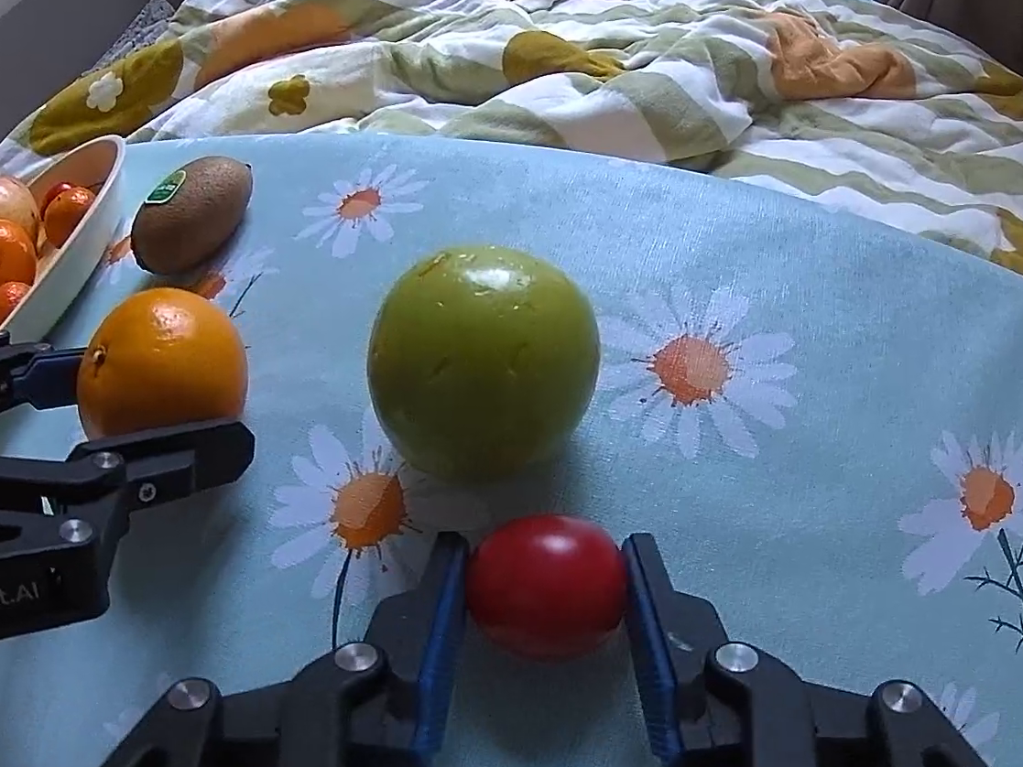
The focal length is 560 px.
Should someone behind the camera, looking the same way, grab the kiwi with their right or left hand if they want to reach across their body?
right

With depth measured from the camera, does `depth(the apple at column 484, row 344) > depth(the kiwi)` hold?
no

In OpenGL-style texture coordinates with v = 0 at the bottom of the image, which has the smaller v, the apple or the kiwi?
the apple

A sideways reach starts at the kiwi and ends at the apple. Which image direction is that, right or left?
right

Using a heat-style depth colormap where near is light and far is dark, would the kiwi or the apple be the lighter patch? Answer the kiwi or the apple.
the apple

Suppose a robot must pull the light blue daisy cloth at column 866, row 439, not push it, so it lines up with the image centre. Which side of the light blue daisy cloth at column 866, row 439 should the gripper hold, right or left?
left

